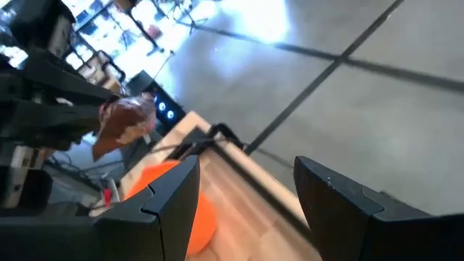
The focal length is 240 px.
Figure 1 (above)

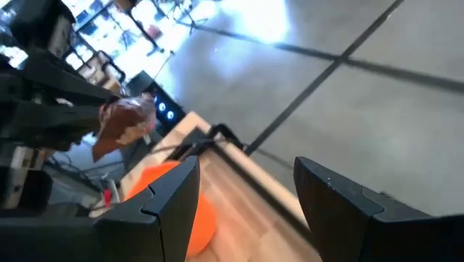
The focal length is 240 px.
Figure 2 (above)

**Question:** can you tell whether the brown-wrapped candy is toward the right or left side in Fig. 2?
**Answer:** left

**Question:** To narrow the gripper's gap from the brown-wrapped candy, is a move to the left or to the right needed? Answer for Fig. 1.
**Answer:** left

